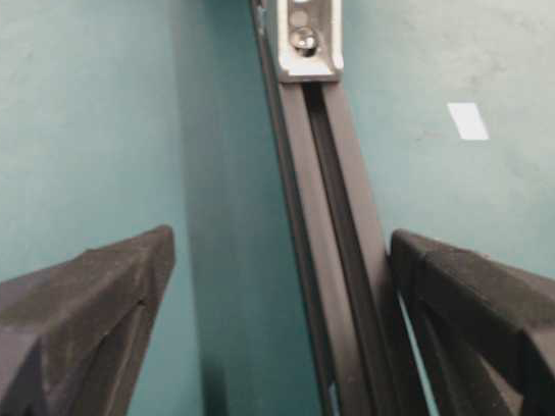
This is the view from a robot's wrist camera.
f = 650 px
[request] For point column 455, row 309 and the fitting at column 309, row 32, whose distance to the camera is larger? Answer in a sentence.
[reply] The fitting at column 309, row 32 sits farther back.
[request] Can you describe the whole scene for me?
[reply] A long, dark grooved bar runs down over a worn blue-green surface, with a silver metal piece and a screw at its upper end. Two dark gripper fingers reach in from the lower left and lower right. A small white patch lies on the surface at the right, and a darker band runs along the left side.
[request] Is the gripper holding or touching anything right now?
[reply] It doesn't appear to be holding anything.
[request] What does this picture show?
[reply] It shows a dark grooved bar with a silver metal piece screwed on near the top, seen above a blue-green surface between two dark gripper fingers.
